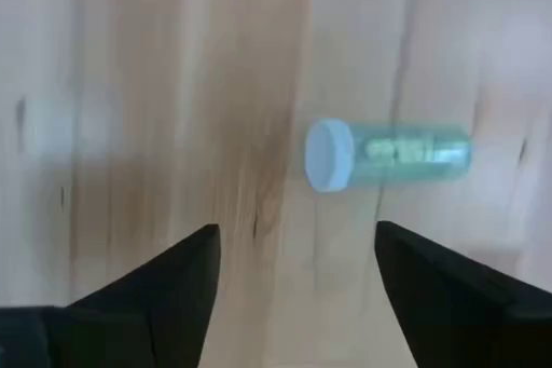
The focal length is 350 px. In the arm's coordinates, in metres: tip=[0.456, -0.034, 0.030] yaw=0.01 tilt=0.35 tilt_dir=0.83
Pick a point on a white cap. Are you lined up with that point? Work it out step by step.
White cap: at (329, 153)
Spot straight below the gripper: (269, 216)
Gap right in the picture ~ 0.022 m
Gap up in the picture ~ 0.026 m
Picture right, in the arm's axes = (cos(yaw), sin(yaw)) = (cos(0.01), sin(0.01)) = (1.000, 0.010)
Picture up, in the arm's axes = (-sin(yaw), cos(yaw)) = (-0.010, 1.000)
Move = gap right * picture right + gap up * picture up = 0.022 * (1.000, 0.010) + 0.026 * (-0.010, 1.000) = (0.022, 0.026) m
Goal = tip + move = (0.456, -0.034) + (0.022, 0.026) = (0.478, -0.008) m
Distance to move = sqrt(0.022**2 + 0.026**2) = 0.034 m
Lined up (within 0.02 m)? 0.034 >= 0.02, so no
